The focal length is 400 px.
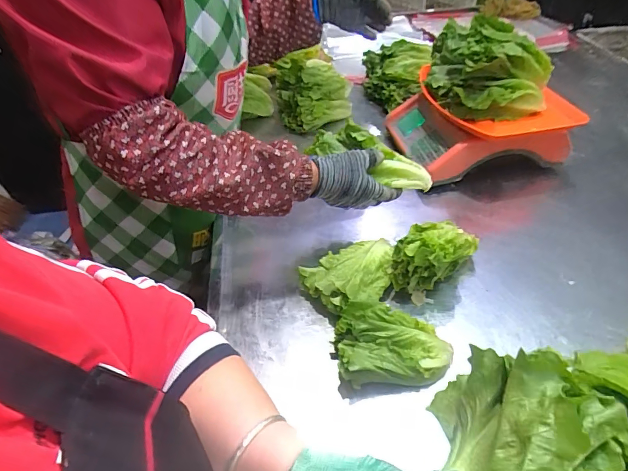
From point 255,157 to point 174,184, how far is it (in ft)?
0.33

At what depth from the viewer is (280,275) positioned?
30.85 inches

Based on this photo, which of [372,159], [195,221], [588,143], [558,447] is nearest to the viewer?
[558,447]

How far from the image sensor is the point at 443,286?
60.2cm

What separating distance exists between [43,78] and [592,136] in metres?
0.99

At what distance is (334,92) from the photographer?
929mm

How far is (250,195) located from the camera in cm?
50.5

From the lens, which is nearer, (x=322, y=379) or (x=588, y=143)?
(x=322, y=379)

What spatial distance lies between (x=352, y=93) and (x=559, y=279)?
62.9 centimetres

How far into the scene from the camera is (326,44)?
4.327 ft

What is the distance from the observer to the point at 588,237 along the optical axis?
682mm

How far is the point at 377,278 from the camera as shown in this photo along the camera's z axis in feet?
1.86

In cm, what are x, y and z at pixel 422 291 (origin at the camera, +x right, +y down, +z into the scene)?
(15.8, 8.1, 58.2)

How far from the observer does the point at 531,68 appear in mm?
699

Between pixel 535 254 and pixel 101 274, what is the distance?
64.1 cm

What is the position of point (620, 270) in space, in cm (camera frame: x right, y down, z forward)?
(49.3, 5.6, 64.1)

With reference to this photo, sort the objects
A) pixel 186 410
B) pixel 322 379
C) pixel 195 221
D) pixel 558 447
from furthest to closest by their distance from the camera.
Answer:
1. pixel 195 221
2. pixel 322 379
3. pixel 186 410
4. pixel 558 447

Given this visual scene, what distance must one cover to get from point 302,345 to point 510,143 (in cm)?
50.4

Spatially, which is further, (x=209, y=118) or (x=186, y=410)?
(x=209, y=118)

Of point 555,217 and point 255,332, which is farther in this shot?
point 555,217

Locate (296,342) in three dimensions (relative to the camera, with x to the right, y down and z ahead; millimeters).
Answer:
(-23, 146, 541)

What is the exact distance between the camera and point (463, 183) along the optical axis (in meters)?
0.79

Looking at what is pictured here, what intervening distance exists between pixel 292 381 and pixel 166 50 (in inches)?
16.97
